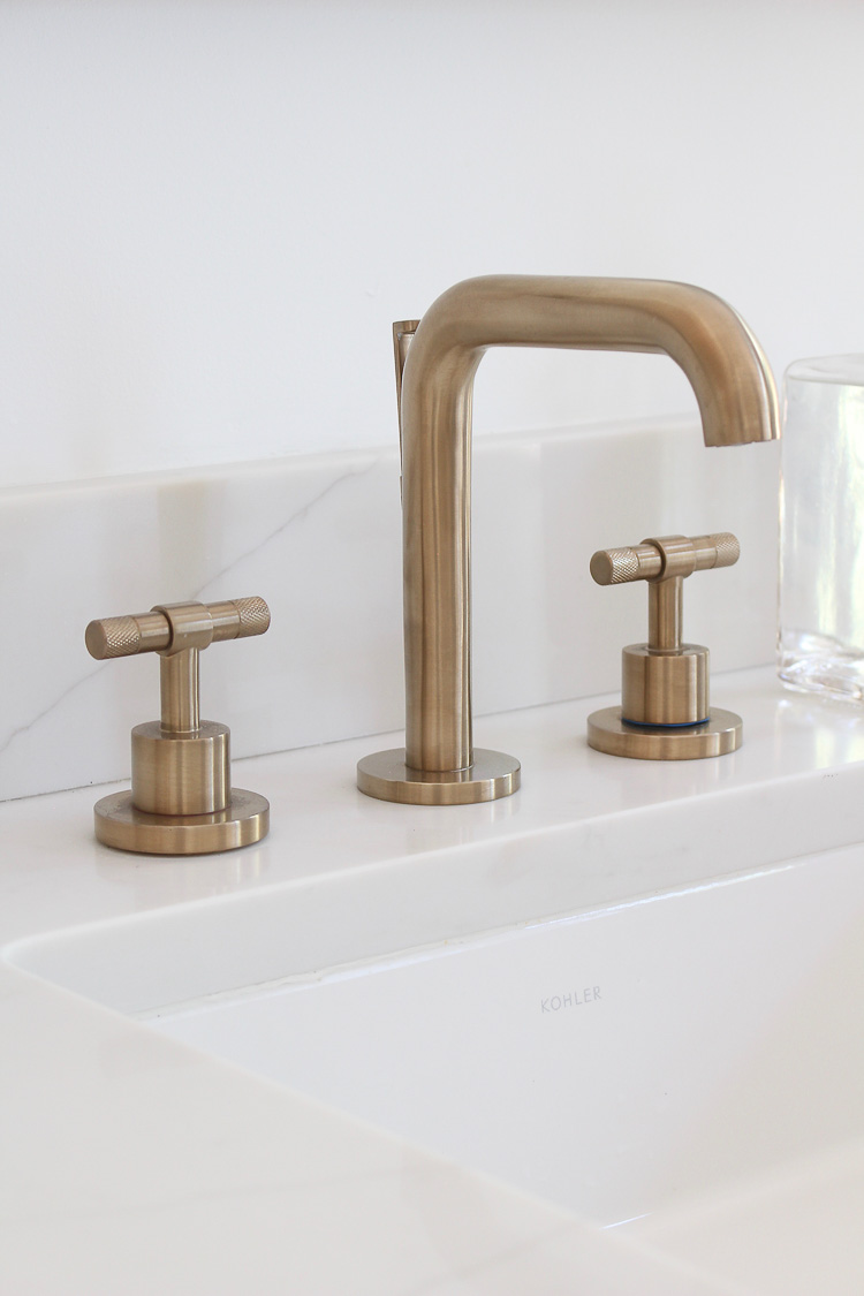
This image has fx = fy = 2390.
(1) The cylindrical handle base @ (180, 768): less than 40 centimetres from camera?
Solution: Nope
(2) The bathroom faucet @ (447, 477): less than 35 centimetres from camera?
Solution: Nope
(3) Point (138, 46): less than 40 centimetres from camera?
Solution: Nope
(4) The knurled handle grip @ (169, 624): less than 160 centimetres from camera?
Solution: Yep
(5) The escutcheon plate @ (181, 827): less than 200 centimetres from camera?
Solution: Yep
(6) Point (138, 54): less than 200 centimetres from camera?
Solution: Yep
